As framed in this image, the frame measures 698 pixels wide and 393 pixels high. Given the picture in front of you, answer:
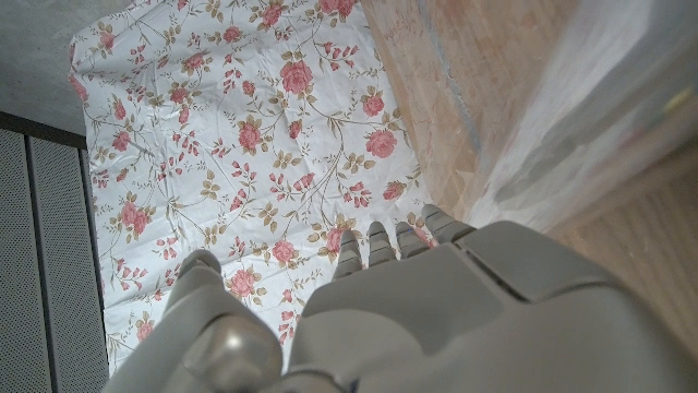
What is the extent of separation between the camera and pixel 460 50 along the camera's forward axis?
0.213 metres

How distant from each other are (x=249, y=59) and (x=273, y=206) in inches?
14.73

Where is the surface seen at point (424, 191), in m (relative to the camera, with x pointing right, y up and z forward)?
(0.170, 0.021, 0.506)

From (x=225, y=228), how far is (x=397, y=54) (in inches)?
20.55

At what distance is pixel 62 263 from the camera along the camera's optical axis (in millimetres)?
1086

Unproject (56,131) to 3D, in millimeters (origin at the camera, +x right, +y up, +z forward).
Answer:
(-1467, 333, 1242)

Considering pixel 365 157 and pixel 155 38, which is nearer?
pixel 365 157

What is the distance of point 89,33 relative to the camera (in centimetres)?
78.5

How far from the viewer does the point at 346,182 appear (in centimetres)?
54.4

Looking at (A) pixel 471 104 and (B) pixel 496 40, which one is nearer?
(B) pixel 496 40

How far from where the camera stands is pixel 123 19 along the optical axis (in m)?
0.768

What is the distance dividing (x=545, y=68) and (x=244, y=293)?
1.960ft

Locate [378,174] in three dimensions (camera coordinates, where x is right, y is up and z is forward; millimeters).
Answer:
(77, 57, 528)

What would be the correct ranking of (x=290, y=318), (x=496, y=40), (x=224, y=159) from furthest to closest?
(x=224, y=159), (x=290, y=318), (x=496, y=40)

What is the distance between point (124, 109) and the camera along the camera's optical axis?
2.339 feet

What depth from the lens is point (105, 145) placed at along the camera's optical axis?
714mm

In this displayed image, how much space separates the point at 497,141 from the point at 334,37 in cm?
54.7

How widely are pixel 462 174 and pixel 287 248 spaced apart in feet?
1.288

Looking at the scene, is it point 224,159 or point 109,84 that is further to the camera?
point 109,84

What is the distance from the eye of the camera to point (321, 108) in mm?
595

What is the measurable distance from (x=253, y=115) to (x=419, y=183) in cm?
43.9

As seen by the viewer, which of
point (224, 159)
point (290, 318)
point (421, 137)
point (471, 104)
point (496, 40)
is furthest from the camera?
point (224, 159)

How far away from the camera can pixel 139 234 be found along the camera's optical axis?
0.640 meters
